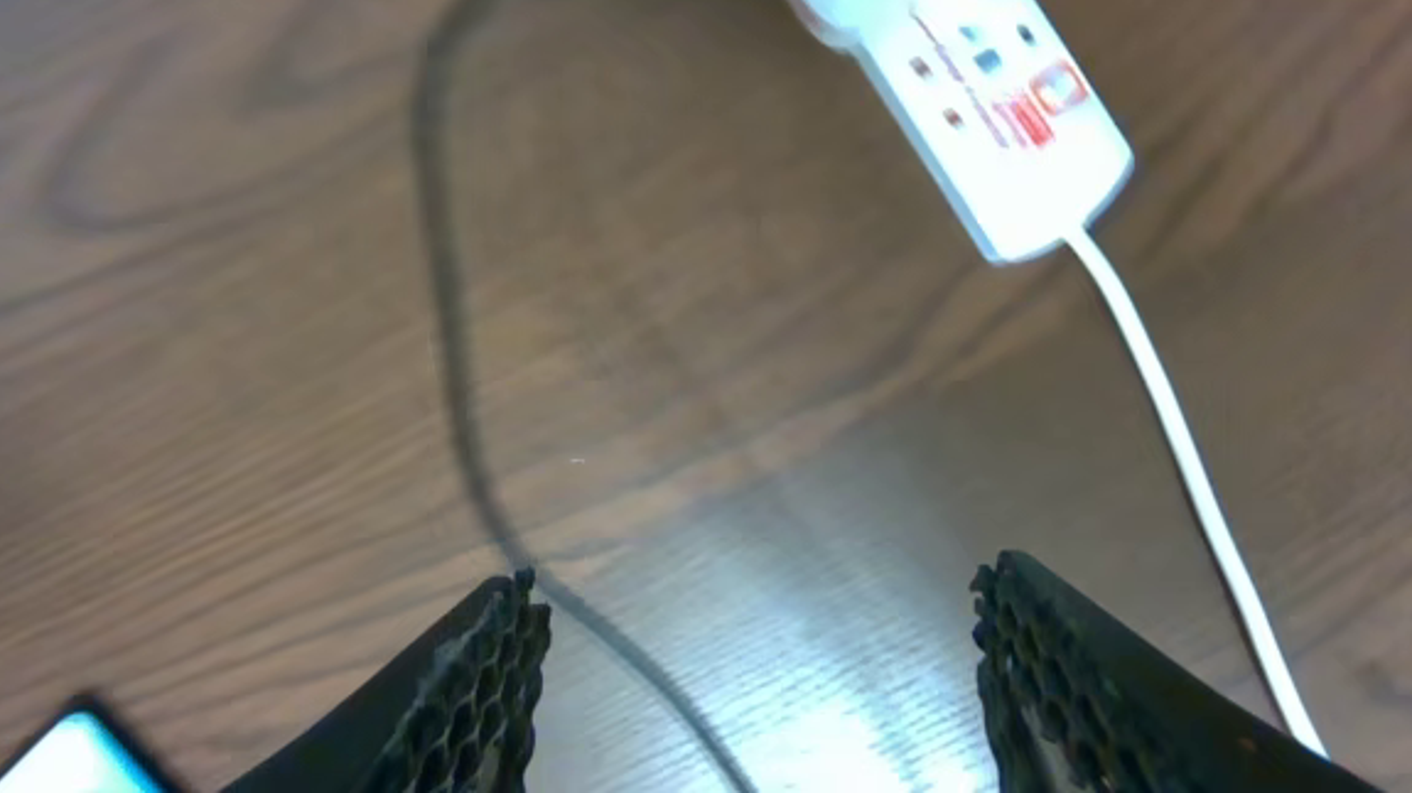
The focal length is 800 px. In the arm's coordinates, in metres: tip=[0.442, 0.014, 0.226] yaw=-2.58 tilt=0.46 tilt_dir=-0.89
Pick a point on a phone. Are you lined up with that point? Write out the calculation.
Phone: at (89, 745)
Where the gripper would land: (769, 446)
Offset right in the picture ≈ -0.290 m
Offset up in the picture ≈ -0.132 m
Picture right, in the arm's axes = (cos(yaw), sin(yaw)) = (cos(-2.58), sin(-2.58)) = (-0.846, -0.533)
Picture up, in the arm's axes = (-sin(yaw), cos(yaw)) = (0.533, -0.846)
Move = offset right × picture right + offset up × picture up = -0.290 × (-0.846, -0.533) + (-0.132) × (0.533, -0.846) = (0.175, 0.266) m
Target = tip + move = (0.442, 0.014) + (0.175, 0.266) = (0.617, 0.280) m
Distance to move = √(0.175² + 0.266²) = 0.318 m
Lined up (within 0.02 m)? 0.318 ≥ 0.02, so no
